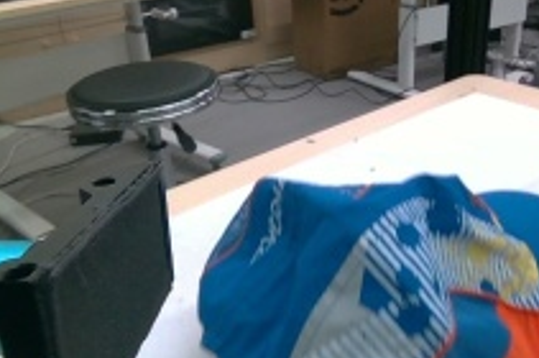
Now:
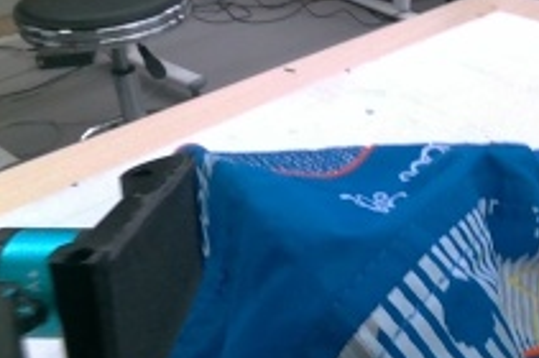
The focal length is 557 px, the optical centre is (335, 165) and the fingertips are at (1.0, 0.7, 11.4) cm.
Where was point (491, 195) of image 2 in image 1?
[430, 197]
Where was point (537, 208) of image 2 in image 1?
[458, 205]
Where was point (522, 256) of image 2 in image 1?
[452, 234]
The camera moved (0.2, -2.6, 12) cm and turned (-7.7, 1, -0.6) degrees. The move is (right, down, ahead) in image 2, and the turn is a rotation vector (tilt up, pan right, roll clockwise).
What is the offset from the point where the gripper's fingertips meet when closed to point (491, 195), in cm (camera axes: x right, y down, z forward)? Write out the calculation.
Same point in image 1: (430, 197)
Lens distortion: small
With the camera's turn undone = (430, 197) rotated by (7.7, -1, 0.6) degrees = (420, 123)
Shift in y = 123 − 195 = -72 px
Pixels from centre = 123 − 165 = -42 px
Depth = (focal length × move down − pixels from centre × move ahead) ÷ shift = (557 × (-2.6) − (-42) × 12) ÷ (-72) = (-1448.2 − (-504)) ÷ (-72) = -944.2 ÷ (-72) = 13.1 cm
Right of the camera = (x − centre x) × depth ÷ focal length = (491 − 335) × 13.1 ÷ 557 = 3.7 cm
Down from the camera = (y − centre y) × depth ÷ focal length = (195 − 165) × 13.1 ÷ 557 = 0.7 cm
Offset = (right, down, depth) − fingertips = (3.7, 0.7, 13.1) − (1.0, 0.7, 11.4) = (2.7, 0.0, 1.7) cm
Is that point where the fingertips would close? no
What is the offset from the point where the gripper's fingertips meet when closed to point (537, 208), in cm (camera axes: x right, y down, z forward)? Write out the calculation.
Same point in image 1: (458, 205)
Lens distortion: small
With the camera's turn undone = (458, 205) rotated by (7.7, -1, 0.6) degrees = (448, 131)
Shift in x = 448 − 537 = -89 px
Pixels from centre = 448 − 335 = 113 px
Depth = (focal length × move right − pixels from centre × move ahead) ÷ shift = (557 × 0.2 − 113 × 12) ÷ (-89) = (111.4 − 1356) ÷ (-89) = -1244.6 ÷ (-89) = 14.0 cm
Right of the camera = (x − centre x) × depth ÷ focal length = (537 − 335) × 14.0 ÷ 557 = 5.1 cm
Down from the camera = (y − centre y) × depth ÷ focal length = (208 − 165) × 14.0 ÷ 557 = 1.1 cm
Offset = (right, down, depth) − fingertips = (5.1, 1.1, 14.0) − (1.0, 0.7, 11.4) = (4.1, 0.4, 2.6) cm
Is that point where the fingertips would close? no
